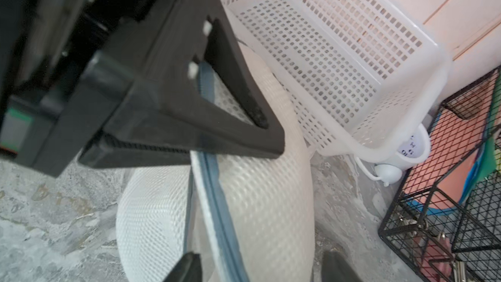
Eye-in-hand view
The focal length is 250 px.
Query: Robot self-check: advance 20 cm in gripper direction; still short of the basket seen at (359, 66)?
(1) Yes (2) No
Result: 1
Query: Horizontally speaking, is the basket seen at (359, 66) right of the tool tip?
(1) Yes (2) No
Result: 1
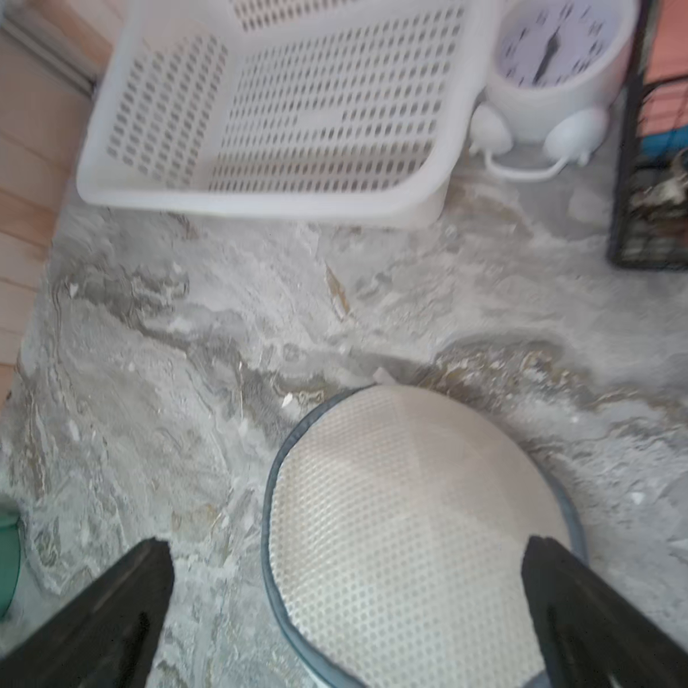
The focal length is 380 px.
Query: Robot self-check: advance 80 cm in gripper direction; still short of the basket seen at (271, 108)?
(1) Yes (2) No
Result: 2
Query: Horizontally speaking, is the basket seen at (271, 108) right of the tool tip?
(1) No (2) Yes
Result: 1
